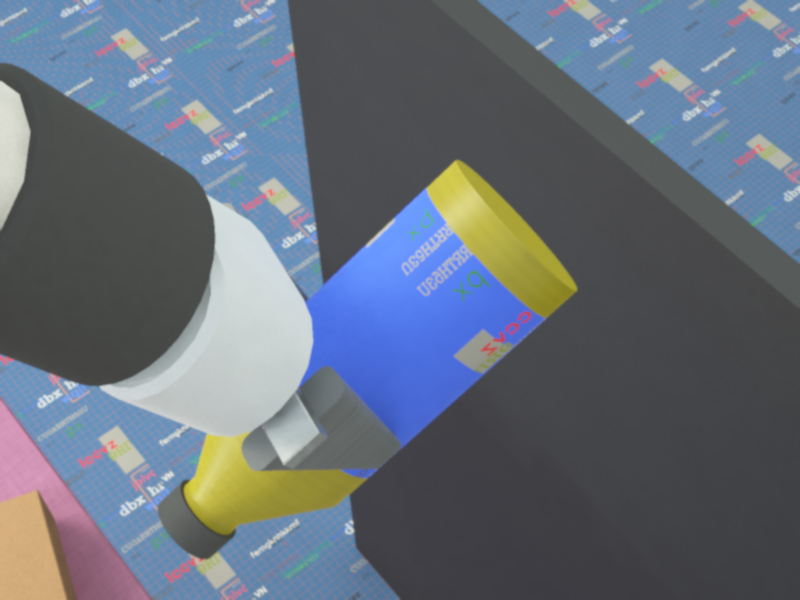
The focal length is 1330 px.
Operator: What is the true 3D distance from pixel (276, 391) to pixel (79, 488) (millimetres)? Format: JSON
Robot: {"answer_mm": 1411}
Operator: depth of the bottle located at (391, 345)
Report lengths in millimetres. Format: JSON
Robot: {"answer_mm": 474}
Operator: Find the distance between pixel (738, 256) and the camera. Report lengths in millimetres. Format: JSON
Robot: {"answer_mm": 653}
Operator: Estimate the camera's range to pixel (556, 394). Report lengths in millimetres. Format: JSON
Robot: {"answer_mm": 923}
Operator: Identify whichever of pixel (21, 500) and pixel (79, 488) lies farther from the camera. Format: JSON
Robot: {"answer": "pixel (79, 488)"}
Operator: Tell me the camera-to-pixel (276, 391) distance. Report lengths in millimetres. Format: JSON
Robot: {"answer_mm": 421}
